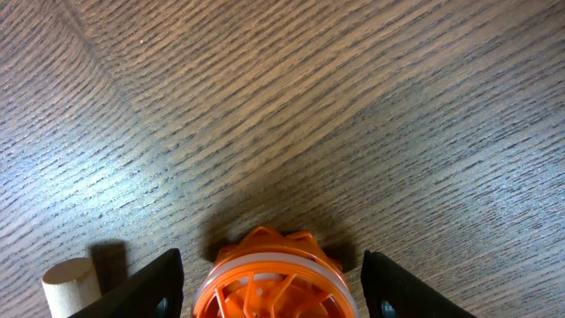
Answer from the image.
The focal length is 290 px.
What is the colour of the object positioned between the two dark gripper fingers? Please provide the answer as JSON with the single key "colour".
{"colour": "orange"}
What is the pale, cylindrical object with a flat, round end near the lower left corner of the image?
It appears to be a short, light-coloured peg or rod.
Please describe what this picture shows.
The picture shows a brown wood-grain surface viewed from above, with a round orange object between two dark gripper fingers at the bottom edge and a pale cylindrical object to the left.
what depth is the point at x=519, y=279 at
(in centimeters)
10.2 centimeters
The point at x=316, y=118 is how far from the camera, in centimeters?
9.4 centimeters
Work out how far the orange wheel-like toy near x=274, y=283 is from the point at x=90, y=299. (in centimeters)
6.8 centimeters
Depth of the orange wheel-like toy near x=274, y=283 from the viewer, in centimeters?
8.3 centimeters
